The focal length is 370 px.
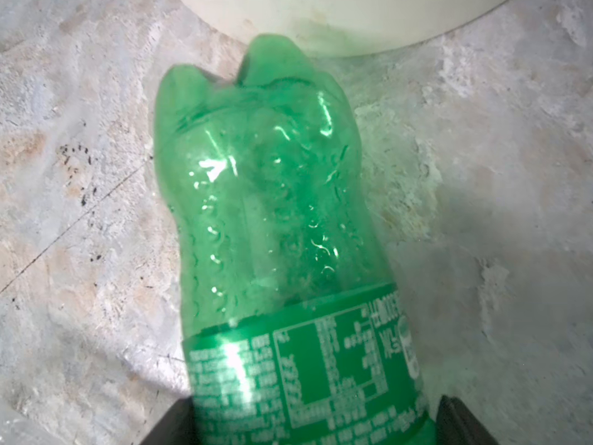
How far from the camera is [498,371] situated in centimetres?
12.1

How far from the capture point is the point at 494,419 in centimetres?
12.0

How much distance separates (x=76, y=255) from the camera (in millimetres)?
174

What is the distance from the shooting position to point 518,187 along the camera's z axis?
0.124 metres

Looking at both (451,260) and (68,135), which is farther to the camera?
(68,135)

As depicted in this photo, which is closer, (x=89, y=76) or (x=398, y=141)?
(x=398, y=141)

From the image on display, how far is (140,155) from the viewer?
0.558ft

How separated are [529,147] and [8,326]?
22.9 centimetres

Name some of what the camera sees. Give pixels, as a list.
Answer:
- green bottle (274,223)

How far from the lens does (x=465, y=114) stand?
13.1cm

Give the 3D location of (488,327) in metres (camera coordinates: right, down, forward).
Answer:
(0.064, 0.032, 0.123)

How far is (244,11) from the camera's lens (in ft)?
0.399

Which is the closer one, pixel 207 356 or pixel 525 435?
pixel 207 356

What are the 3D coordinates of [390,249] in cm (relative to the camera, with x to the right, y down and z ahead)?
(3.4, 0.9, 13.5)

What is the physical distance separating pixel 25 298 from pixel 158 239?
0.236ft

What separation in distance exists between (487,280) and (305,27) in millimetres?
100

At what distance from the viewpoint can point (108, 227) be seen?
0.170 m

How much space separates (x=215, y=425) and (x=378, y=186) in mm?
90
